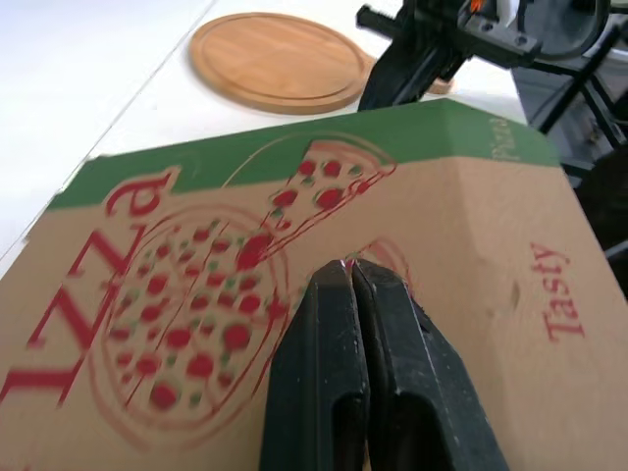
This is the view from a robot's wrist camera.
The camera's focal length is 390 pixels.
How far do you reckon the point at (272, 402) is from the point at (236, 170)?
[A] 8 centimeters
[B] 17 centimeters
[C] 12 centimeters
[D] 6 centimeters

C

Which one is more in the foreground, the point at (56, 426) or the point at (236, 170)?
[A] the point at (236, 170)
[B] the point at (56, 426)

B

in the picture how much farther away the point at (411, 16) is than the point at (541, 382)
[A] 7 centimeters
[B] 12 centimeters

B

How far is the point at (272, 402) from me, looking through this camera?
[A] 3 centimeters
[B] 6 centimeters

B

